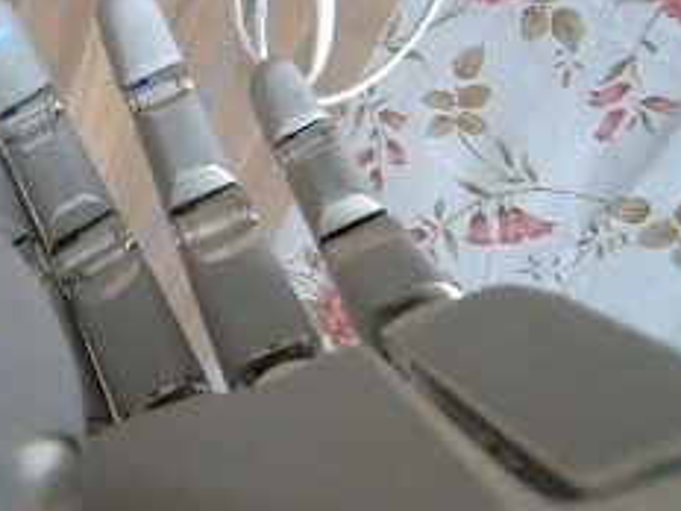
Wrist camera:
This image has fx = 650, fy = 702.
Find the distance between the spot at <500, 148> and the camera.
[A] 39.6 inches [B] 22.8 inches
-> [B] 22.8 inches
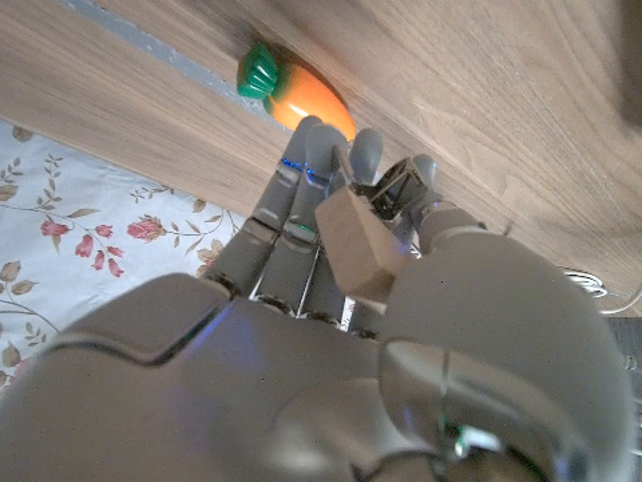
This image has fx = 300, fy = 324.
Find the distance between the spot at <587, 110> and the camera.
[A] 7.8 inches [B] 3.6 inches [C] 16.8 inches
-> [A] 7.8 inches
